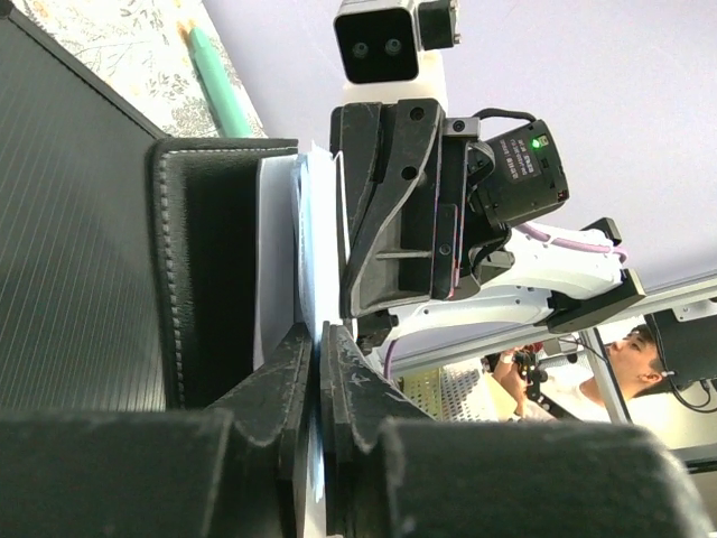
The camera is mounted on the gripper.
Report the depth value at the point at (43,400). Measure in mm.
193 millimeters
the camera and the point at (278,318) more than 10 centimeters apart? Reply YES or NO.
YES
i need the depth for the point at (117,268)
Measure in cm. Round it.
25 centimeters
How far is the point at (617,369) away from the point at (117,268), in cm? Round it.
107 centimeters
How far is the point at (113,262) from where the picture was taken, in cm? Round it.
25 centimeters
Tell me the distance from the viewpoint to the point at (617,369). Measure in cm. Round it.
105 centimeters
